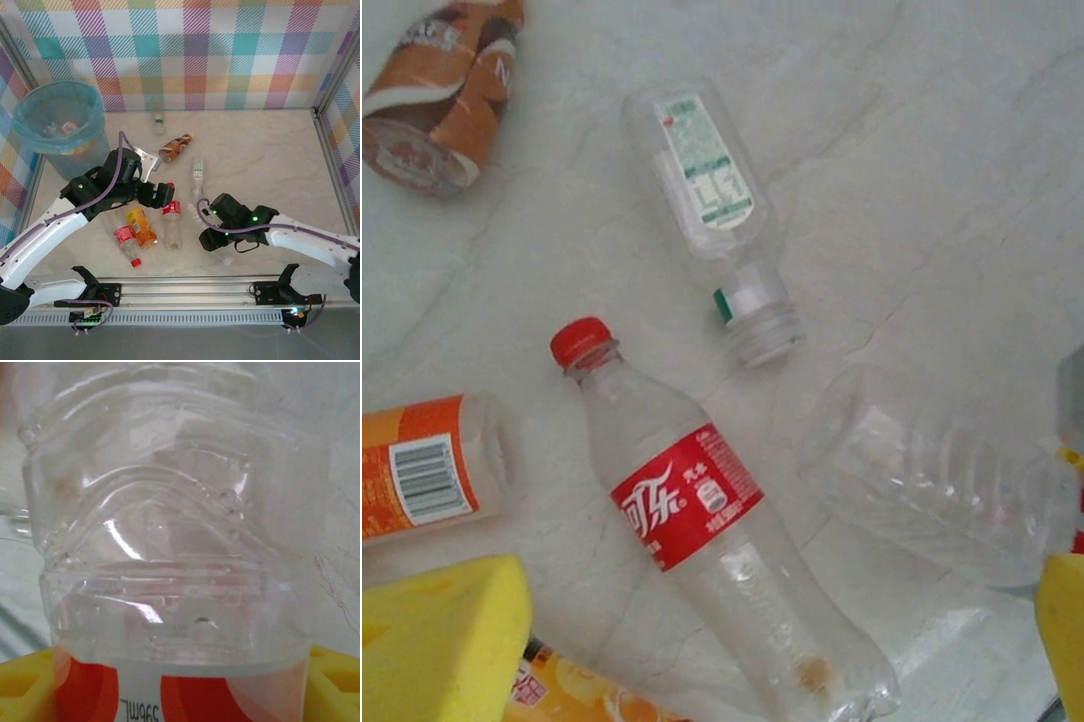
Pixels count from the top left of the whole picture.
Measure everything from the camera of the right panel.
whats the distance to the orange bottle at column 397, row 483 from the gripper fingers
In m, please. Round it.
0.22

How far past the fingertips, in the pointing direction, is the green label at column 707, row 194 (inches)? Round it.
10

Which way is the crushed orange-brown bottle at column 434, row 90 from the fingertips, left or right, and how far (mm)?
175 to the left

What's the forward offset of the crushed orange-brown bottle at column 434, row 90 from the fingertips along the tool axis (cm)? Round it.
26

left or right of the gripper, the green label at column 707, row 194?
left

